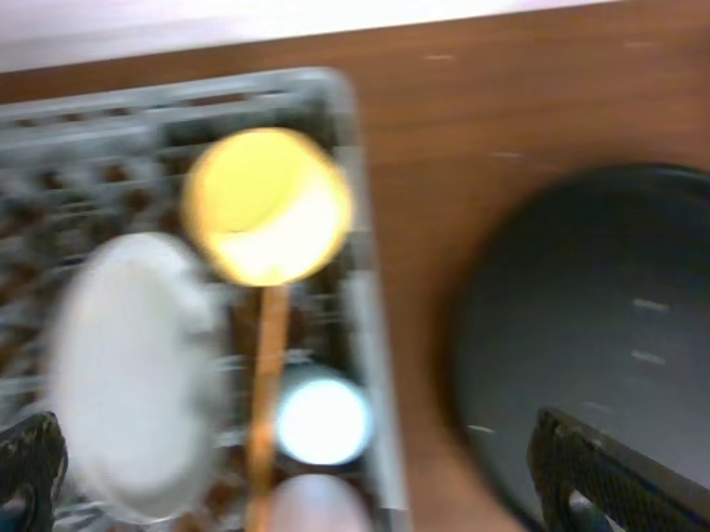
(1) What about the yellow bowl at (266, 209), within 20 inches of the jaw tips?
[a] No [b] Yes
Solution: [b]
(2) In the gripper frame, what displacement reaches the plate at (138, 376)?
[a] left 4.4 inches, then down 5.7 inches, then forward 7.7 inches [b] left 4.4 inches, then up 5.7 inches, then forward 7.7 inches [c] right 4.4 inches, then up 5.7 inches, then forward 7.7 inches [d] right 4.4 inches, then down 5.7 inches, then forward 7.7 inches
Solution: [a]
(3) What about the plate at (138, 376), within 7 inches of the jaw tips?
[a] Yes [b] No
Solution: [b]
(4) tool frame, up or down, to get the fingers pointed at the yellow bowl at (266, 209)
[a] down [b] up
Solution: [a]
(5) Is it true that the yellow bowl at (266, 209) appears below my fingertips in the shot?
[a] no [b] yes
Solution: [a]
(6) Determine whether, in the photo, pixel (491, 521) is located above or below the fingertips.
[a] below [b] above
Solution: [a]
